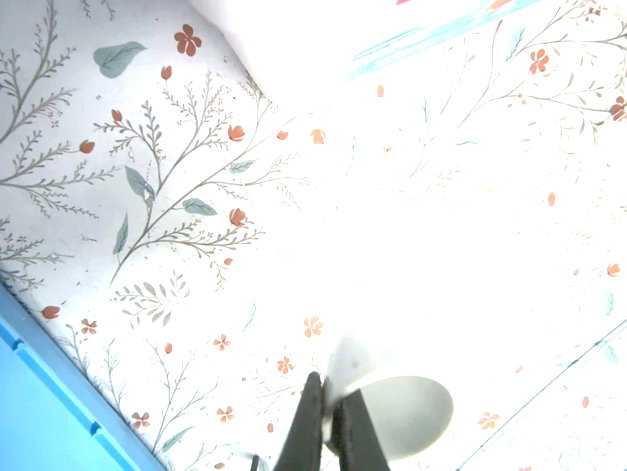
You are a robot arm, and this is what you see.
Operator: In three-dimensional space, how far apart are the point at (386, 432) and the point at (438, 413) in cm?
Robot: Best guess: 1.9cm.
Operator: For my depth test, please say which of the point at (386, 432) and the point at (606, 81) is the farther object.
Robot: The more distant is the point at (606, 81).
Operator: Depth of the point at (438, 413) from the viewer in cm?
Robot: Roughly 8.7cm.
